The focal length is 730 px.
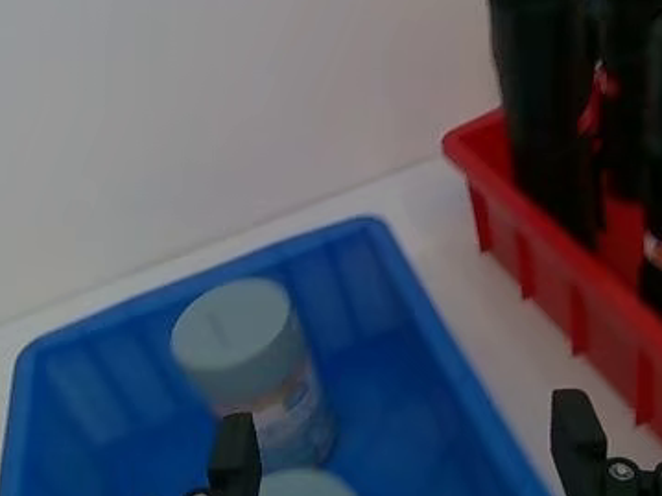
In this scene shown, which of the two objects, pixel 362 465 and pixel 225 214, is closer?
pixel 362 465

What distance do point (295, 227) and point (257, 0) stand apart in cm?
14.4

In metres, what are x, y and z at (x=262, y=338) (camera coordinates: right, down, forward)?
(-0.025, 0.033, 0.275)

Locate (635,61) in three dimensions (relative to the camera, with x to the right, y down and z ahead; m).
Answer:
(0.152, -0.093, 0.348)

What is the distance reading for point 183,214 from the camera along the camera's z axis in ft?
1.51

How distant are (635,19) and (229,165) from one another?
0.809 feet

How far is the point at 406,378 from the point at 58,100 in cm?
23.9

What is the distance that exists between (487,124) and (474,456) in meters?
0.19

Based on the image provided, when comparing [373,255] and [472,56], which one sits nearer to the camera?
[373,255]

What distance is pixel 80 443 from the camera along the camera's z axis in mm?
335

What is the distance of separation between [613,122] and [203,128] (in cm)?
23.4

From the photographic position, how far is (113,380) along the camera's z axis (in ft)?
1.11

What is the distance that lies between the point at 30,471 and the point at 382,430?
14.3cm

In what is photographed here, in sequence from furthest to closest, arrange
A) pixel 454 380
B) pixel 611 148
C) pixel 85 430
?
pixel 611 148
pixel 85 430
pixel 454 380

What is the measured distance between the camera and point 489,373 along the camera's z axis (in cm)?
34.6

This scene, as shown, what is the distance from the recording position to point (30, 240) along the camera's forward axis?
43.9 centimetres

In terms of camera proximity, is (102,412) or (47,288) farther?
(47,288)

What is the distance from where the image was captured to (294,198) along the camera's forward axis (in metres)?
0.48

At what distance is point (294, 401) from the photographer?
29.1 centimetres

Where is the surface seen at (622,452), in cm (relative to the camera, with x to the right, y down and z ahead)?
(12.0, 8.4, 29.9)

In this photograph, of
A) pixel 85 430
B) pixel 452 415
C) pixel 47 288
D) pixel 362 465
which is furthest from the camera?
pixel 47 288

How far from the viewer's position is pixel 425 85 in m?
0.46

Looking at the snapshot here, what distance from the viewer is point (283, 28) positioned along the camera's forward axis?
1.363ft
